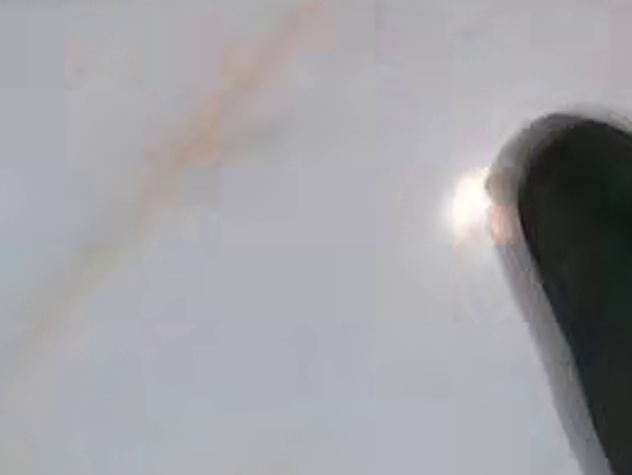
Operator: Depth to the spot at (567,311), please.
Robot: 9.9cm
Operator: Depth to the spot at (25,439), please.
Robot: 20.7cm
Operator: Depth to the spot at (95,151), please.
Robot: 28.3cm
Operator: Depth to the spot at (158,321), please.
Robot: 24.0cm
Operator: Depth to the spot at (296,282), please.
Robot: 25.9cm
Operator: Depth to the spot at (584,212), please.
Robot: 9.5cm
